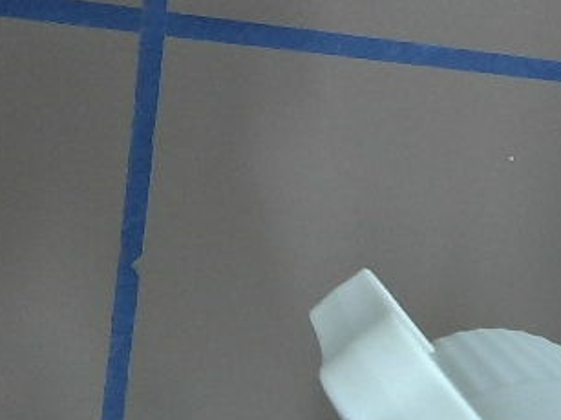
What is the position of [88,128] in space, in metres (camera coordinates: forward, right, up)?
(0.347, -0.078, 0.033)

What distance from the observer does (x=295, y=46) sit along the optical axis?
0.364 metres

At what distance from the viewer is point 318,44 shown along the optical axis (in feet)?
1.204

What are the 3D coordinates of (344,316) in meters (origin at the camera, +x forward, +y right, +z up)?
(0.204, 0.015, -0.026)

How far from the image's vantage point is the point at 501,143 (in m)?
0.408

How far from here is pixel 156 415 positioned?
0.390 meters

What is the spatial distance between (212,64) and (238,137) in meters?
0.034

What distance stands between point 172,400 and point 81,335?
0.176 feet

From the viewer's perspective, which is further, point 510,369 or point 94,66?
point 94,66

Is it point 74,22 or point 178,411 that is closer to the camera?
point 74,22

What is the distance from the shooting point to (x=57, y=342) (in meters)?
0.367

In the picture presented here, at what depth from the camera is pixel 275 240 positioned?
385mm

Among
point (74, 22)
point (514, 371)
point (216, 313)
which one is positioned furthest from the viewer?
point (216, 313)

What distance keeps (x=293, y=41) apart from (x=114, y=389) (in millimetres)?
172

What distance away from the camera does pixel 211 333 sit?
1.271 ft

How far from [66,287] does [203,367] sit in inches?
2.89

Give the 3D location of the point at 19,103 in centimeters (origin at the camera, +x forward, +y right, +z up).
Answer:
(33.7, -10.2, 4.2)

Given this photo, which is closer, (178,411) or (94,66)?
(94,66)

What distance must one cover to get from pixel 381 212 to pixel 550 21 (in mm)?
124

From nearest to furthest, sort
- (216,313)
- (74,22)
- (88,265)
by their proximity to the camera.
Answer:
1. (74,22)
2. (88,265)
3. (216,313)

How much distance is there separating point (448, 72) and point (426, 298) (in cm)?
11.2

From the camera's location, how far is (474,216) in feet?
1.359

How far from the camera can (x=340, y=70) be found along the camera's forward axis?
37.4 cm
